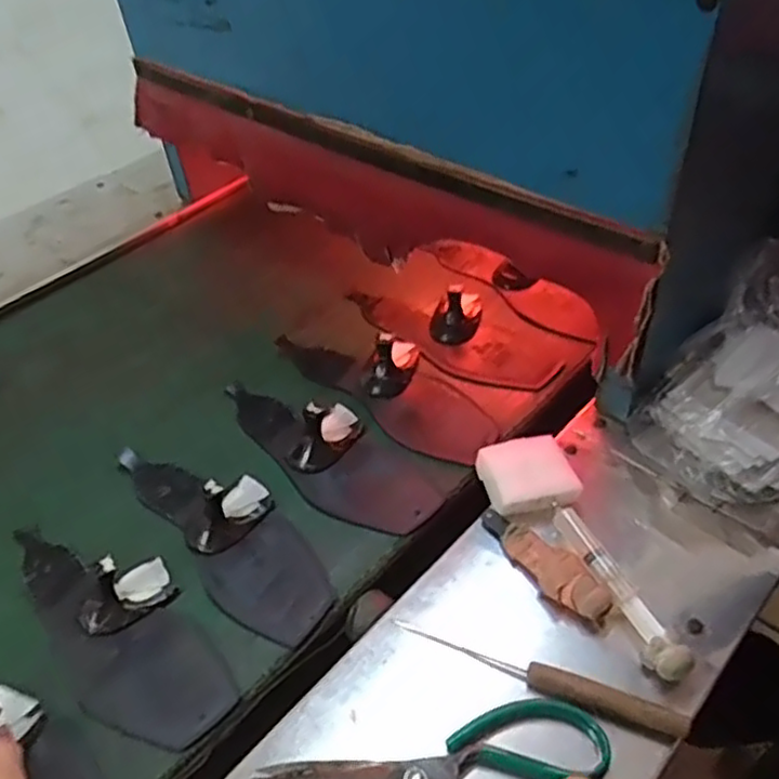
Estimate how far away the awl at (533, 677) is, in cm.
47.8
